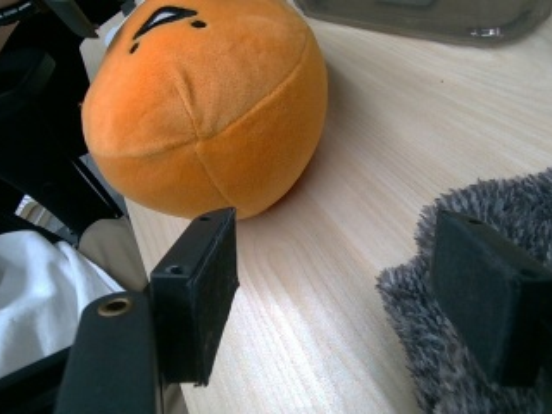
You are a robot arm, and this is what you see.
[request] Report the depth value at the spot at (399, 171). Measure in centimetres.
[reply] 18.7 centimetres or so.
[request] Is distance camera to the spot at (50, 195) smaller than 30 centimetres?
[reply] no
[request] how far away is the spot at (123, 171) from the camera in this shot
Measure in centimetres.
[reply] I'd say 16.0 centimetres.
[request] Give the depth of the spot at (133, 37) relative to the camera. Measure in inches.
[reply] It's about 6.5 inches away.
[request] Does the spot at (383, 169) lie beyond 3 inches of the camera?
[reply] yes
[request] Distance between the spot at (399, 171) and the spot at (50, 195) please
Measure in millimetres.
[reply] Somewhere around 464 millimetres.
